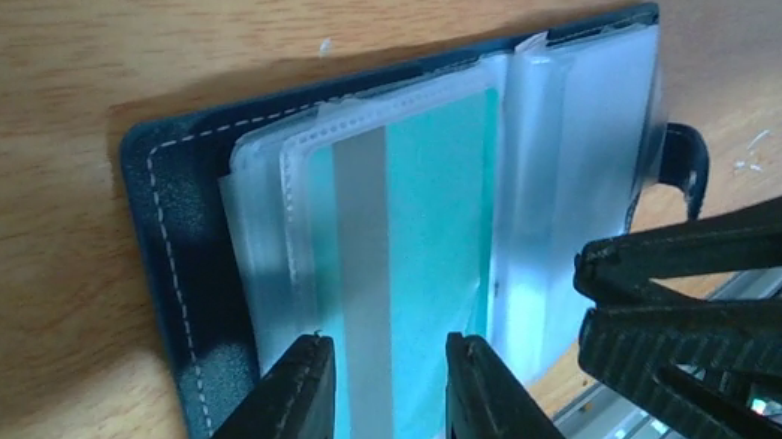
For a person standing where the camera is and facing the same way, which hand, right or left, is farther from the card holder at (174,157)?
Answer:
right
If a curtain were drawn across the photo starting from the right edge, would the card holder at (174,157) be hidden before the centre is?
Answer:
no
